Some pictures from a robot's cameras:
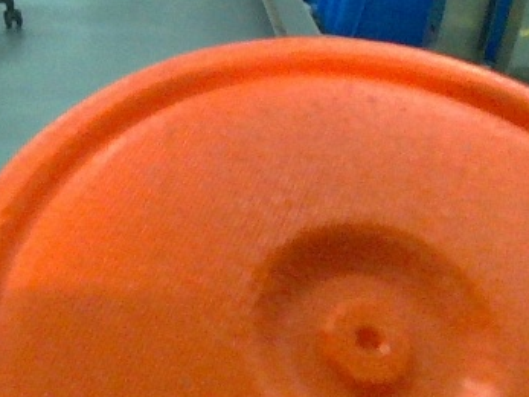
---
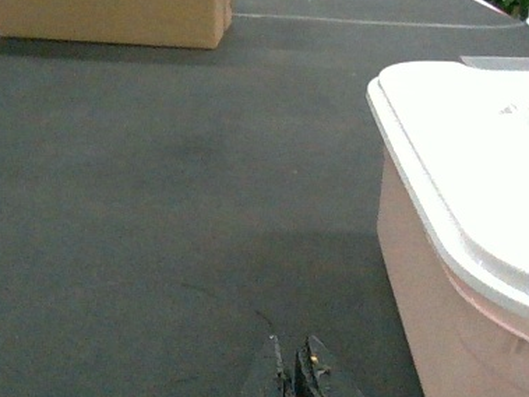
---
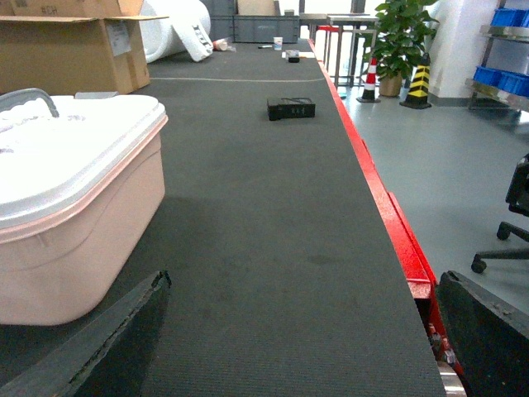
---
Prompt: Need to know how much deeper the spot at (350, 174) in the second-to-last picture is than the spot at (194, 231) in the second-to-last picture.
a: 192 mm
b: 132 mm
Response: b

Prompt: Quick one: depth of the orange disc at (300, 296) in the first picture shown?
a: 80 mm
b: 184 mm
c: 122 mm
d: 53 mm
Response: a

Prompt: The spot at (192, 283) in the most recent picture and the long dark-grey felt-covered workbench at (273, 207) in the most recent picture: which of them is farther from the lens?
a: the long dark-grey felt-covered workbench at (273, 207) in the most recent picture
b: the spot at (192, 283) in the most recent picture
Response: a

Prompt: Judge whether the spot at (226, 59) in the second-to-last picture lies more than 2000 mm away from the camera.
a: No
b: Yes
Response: a

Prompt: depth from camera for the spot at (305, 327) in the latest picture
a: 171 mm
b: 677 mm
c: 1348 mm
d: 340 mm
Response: d

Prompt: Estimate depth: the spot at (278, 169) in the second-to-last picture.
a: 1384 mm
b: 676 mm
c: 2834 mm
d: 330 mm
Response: b

